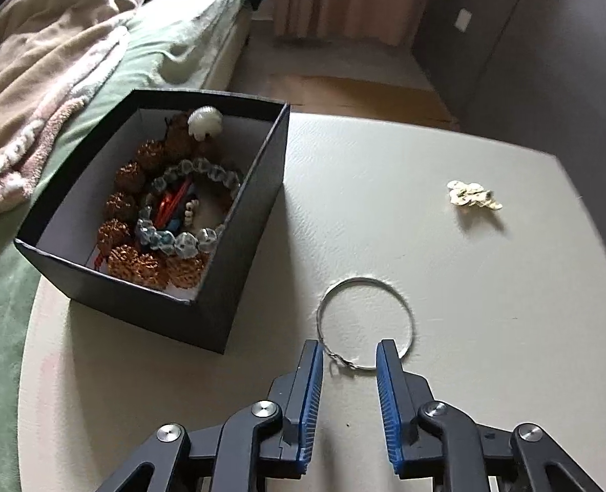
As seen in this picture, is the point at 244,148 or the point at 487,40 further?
the point at 487,40

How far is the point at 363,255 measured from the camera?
174 millimetres

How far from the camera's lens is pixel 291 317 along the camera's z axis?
15.2cm

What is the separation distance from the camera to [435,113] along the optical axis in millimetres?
1054

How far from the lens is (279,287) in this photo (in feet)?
0.526

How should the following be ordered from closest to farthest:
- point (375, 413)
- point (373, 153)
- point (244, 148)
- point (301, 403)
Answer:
point (301, 403)
point (375, 413)
point (244, 148)
point (373, 153)

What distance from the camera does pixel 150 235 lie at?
0.137m

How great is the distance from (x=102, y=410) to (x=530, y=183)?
0.348 meters

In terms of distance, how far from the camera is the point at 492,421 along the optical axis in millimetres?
123

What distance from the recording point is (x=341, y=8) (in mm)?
1149

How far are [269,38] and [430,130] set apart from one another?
1454mm

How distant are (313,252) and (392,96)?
1.134m

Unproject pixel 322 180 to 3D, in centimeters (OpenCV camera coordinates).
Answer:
(1.2, -4.3, 20.3)

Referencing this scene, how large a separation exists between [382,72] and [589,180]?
3.293ft

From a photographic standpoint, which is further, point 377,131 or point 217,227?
point 377,131

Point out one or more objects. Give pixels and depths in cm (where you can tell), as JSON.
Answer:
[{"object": "black box", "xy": [222, 291], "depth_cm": 11.7}, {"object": "thin bangle", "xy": [368, 317]}, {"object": "small gold trinket", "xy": [473, 195], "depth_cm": 19.9}]

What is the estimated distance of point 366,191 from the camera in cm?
20.1

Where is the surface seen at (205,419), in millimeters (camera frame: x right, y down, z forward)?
(-46, 76, 122)
